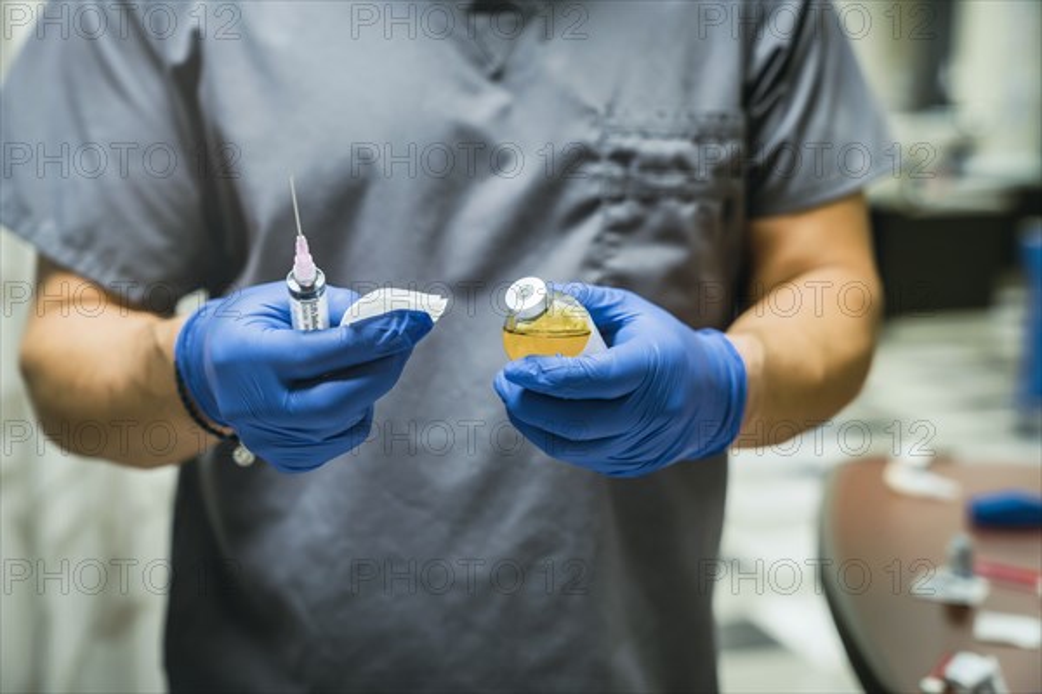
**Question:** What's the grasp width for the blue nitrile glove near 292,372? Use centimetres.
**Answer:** 9.5

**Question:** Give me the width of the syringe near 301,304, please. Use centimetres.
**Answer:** 1.7

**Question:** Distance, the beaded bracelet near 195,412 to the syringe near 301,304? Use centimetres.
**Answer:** 9.2

